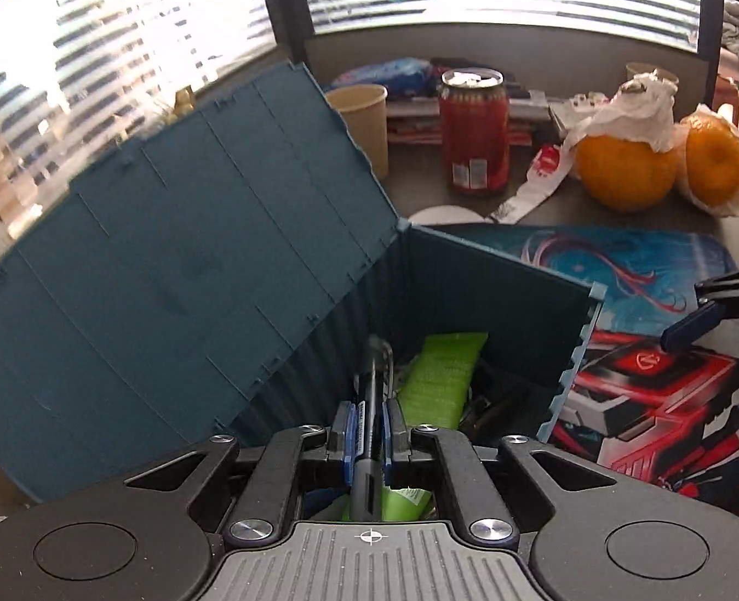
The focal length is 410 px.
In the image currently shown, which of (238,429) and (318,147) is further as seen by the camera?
(318,147)

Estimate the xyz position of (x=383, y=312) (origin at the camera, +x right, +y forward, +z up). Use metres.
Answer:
(0.007, 0.221, -0.007)

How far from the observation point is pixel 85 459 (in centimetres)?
11.2

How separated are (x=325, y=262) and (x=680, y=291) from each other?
28.6 centimetres

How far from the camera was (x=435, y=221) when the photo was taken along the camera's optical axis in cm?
36.6

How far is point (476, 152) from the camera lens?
13.59 inches

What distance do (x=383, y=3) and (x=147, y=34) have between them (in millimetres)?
338

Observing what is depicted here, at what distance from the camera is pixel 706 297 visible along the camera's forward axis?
226 millimetres

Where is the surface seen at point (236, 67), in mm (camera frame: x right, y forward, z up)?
(-178, 464, 313)

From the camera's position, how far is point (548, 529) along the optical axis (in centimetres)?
5.4

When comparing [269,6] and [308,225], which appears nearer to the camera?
[308,225]

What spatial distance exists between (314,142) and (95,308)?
4.66 inches

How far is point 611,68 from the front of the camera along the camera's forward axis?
428 mm

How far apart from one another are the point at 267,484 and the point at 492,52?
0.60 meters

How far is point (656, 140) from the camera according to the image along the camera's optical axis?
258 mm

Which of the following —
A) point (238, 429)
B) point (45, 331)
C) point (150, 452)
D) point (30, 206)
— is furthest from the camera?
point (30, 206)

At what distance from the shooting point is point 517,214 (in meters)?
0.36
